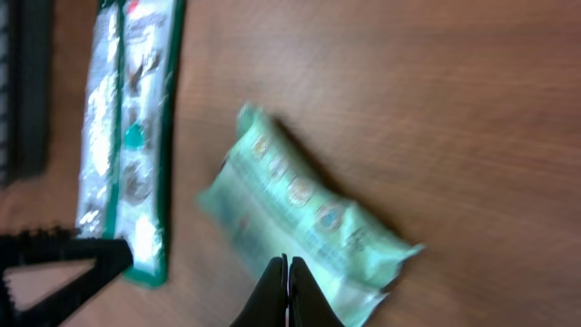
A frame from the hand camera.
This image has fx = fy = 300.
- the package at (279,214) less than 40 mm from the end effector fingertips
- Nope
